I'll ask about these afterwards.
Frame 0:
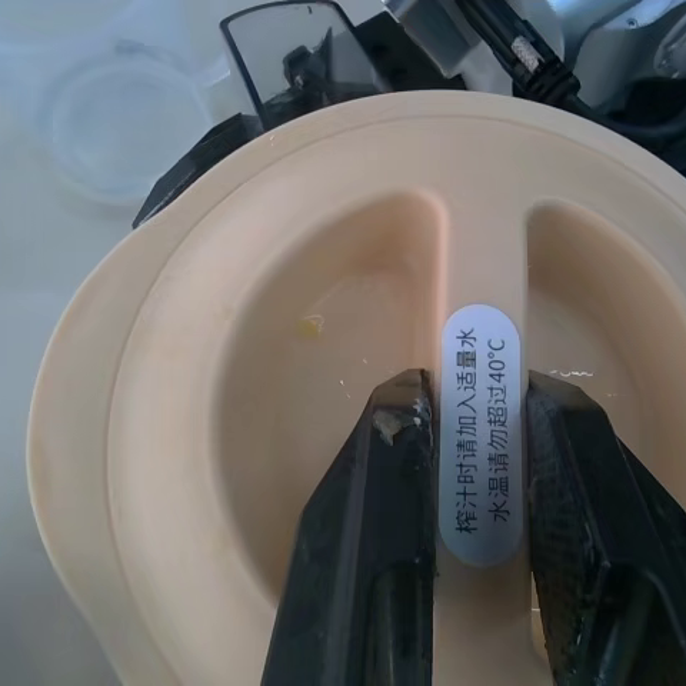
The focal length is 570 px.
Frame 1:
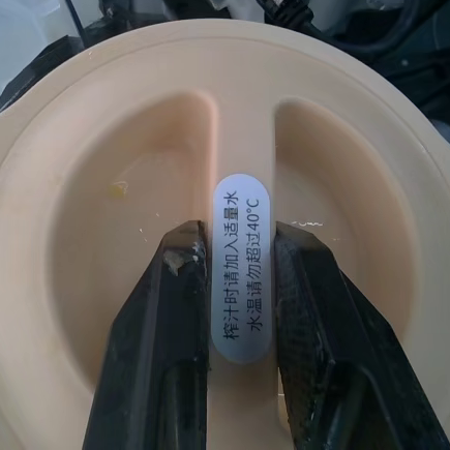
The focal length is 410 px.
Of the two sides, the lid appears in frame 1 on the left.
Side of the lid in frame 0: left.
